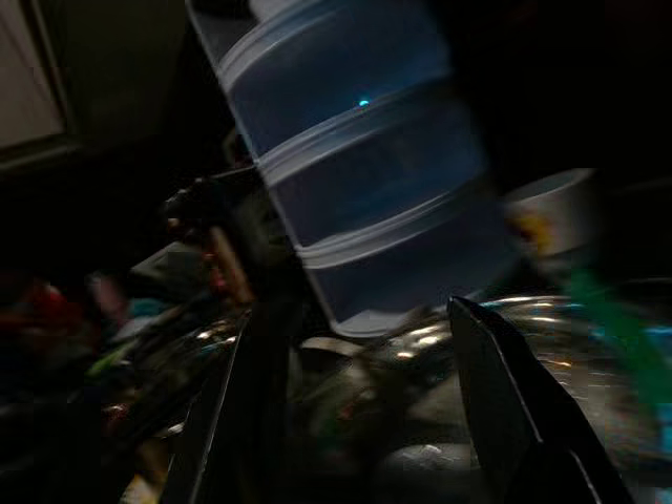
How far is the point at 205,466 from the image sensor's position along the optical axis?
0.199 ft

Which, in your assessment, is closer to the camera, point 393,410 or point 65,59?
point 393,410

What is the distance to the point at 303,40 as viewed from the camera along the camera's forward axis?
1.294ft

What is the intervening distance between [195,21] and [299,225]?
24.2cm

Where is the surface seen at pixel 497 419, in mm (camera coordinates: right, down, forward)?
(29, 32, 77)

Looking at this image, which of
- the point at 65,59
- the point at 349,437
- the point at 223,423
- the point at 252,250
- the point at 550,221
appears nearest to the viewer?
the point at 223,423

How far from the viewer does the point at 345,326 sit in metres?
0.480

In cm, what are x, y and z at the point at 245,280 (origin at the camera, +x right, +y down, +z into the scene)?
(-15.0, 6.1, 69.9)

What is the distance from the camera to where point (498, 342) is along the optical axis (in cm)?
8.0

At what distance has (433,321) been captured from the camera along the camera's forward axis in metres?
0.249

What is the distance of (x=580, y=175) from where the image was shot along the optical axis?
1.233 feet

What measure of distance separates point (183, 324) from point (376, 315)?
23.87 inches

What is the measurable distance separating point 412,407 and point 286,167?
0.295 meters

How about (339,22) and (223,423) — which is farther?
(339,22)

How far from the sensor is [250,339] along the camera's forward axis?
8.1 cm

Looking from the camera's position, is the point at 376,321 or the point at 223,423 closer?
the point at 223,423

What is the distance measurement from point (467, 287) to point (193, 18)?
0.398m

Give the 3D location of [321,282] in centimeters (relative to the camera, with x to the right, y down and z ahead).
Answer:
(-1.6, 4.4, 47.9)

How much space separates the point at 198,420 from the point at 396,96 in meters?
0.372

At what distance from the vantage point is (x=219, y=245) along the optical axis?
2.295ft

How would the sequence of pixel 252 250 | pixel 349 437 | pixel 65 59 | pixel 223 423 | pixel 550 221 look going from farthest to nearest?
1. pixel 65 59
2. pixel 252 250
3. pixel 550 221
4. pixel 349 437
5. pixel 223 423

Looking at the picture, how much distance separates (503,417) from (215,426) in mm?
49

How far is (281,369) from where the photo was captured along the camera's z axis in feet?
0.276
